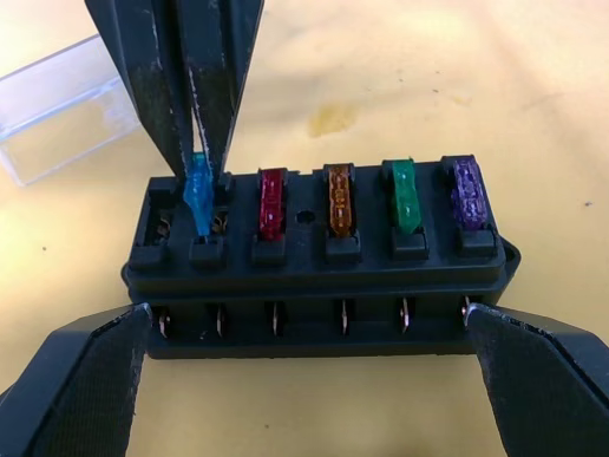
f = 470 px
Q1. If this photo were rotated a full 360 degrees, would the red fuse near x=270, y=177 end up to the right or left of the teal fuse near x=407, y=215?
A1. left

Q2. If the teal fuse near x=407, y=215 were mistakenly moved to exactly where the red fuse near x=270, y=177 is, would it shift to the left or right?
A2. left

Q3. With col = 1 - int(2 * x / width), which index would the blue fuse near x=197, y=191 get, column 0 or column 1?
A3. column 1

